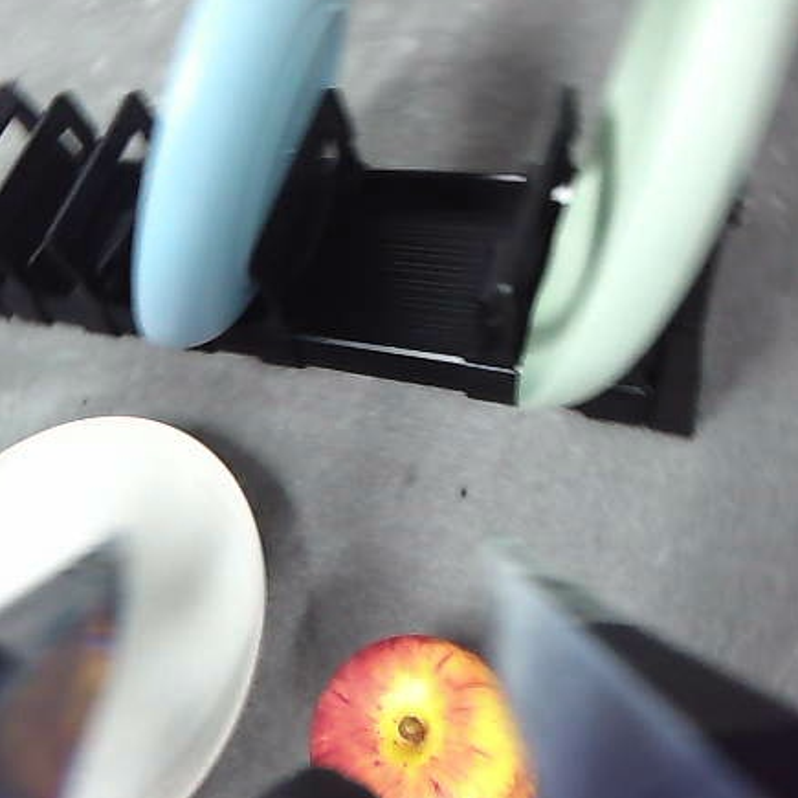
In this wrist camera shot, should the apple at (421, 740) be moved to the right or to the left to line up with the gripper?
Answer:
left
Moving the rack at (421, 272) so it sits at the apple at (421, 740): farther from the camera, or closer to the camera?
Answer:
closer
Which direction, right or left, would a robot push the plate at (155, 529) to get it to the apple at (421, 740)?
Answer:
right
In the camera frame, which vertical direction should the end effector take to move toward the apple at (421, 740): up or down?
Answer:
down
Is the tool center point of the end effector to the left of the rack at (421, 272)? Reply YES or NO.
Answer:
YES
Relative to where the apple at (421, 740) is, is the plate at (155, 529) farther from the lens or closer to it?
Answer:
farther
